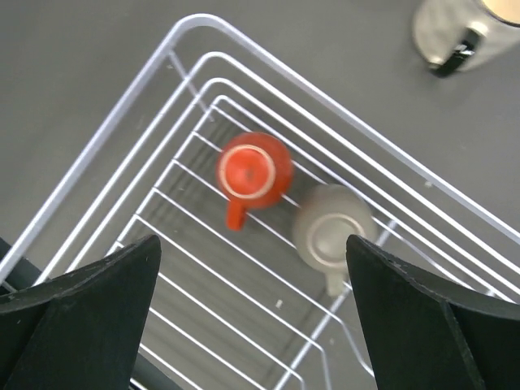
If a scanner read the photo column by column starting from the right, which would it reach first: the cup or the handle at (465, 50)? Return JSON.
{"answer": "the handle"}

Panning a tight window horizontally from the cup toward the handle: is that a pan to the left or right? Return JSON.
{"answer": "right"}

